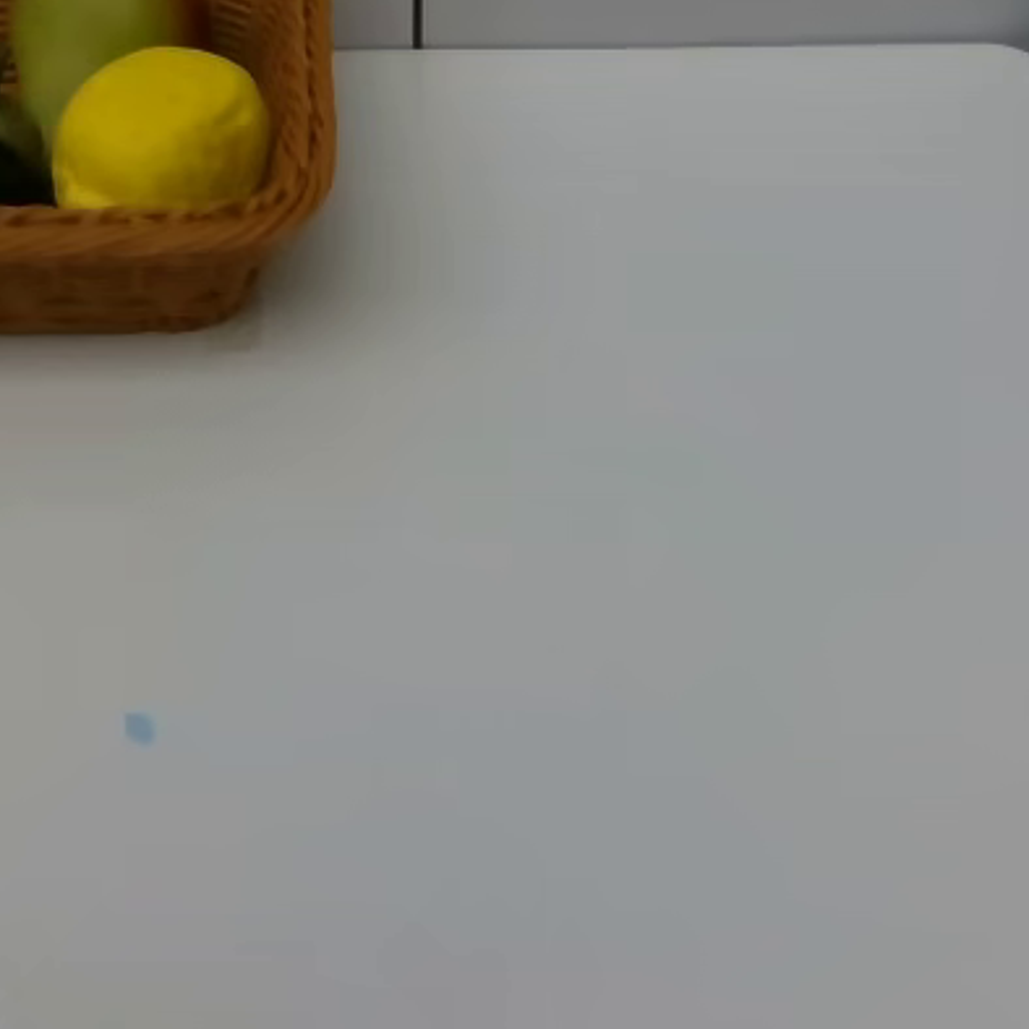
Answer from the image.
Please give distance of the pear near (97,3) from the lemon near (165,124).
approx 6.9 centimetres
To grasp the lemon, what opening width is needed?
I'd say 6.7 centimetres.
Tell me the distance from the viewpoint to the pear near (97,3).
Depth: 54.5 centimetres.
